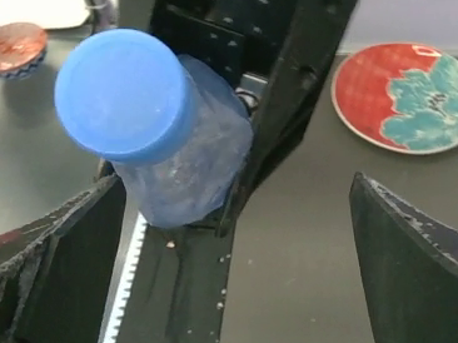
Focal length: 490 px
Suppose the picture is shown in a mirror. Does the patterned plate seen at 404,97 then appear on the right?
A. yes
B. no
B
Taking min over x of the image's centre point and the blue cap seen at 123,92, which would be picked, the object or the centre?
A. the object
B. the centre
A
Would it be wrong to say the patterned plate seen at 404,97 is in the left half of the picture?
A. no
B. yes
B
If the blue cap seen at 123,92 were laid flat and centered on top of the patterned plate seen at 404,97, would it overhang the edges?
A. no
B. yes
A
